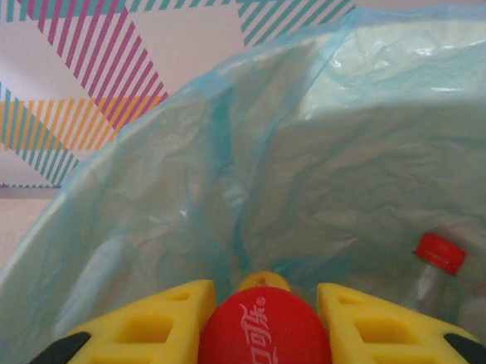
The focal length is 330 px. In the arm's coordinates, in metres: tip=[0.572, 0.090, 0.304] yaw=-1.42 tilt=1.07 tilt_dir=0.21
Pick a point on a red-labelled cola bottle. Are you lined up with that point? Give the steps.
Red-labelled cola bottle: at (264, 335)
Where the gripper would land if it went straight down: (266, 299)
Offset right in the image ≈ 0.001 m
Offset up in the image ≈ -0.012 m
Image right, in the arm's axes = (cos(yaw), sin(yaw)) = (cos(-1.42), sin(-1.42)) = (0.150, -0.989)
Image up, in the arm's axes = (-sin(yaw), cos(yaw)) = (0.989, 0.150)
Move = offset right × image right + offset up × image up = 0.001 × (0.150, -0.989) + (-0.012) × (0.989, 0.150) = (-0.012, -0.003) m
New position = tip + move = (0.572, 0.090) + (-0.012, -0.003) = (0.560, 0.087) m
Length of the move = √((-0.012)² + (-0.003)²) = 0.012 m
Lined up (within 0.02 m)? 0.012 < 0.02, so yes
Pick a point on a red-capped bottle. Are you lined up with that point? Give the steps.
Red-capped bottle: at (436, 264)
Where the gripper would land if it went straight down: (266, 299)
Offset right in the image ≈ 0.104 m
Offset up in the image ≈ 0.054 m
Image right, in the arm's axes = (cos(yaw), sin(yaw)) = (cos(-1.42), sin(-1.42)) = (0.150, -0.989)
Image up, in the arm's axes = (-sin(yaw), cos(yaw)) = (0.989, 0.150)
Move = offset right × image right + offset up × image up = 0.104 × (0.150, -0.989) + 0.054 × (0.989, 0.150) = (0.069, -0.095) m
New position = tip + move = (0.572, 0.090) + (0.069, -0.095) = (0.641, -0.005) m
Length of the move = √(0.069² + (-0.095)²) = 0.117 m
Lined up (within 0.02 m)? 0.117 ≥ 0.02, so no
